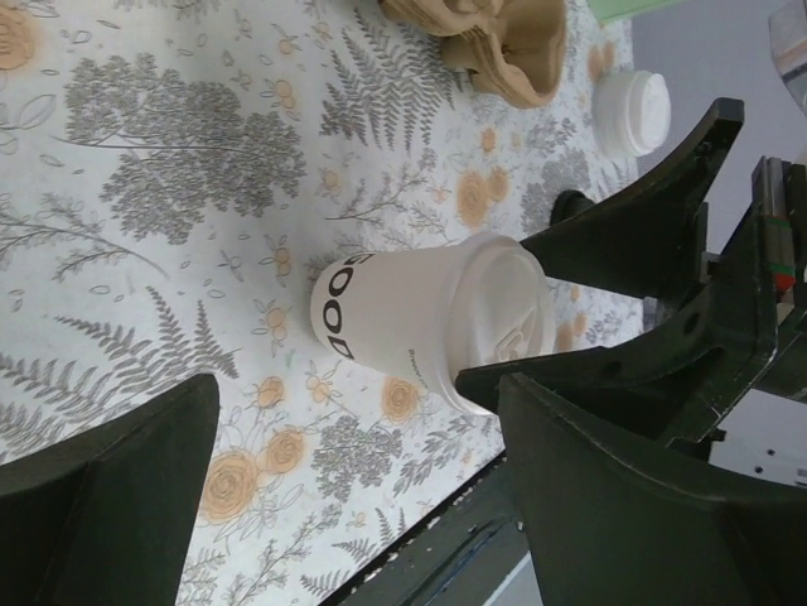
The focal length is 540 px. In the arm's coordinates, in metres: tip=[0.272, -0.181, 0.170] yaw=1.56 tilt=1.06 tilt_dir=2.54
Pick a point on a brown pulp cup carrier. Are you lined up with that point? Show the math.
Brown pulp cup carrier: at (527, 30)
Where the gripper would land if lowered vertically: (133, 331)
Offset right in the image: about 0.297 m
Offset up in the image: about 0.222 m
Image right, in the arm's axes = (cos(yaw), sin(yaw)) = (cos(1.56), sin(1.56)) = (0.011, 1.000)
Image up, in the arm's axes = (-sin(yaw), cos(yaw)) = (-1.000, 0.011)
Move = offset right * image right + offset up * image up = 0.297 * (0.011, 1.000) + 0.222 * (-1.000, 0.011) = (-0.219, 0.299) m
Target = tip + move = (0.272, -0.181) + (-0.219, 0.299) = (0.053, 0.118) m
Distance to move = sqrt((-0.219)^2 + 0.299^2) = 0.371 m
Lined up (within 0.02 m)? 0.371 >= 0.02, so no
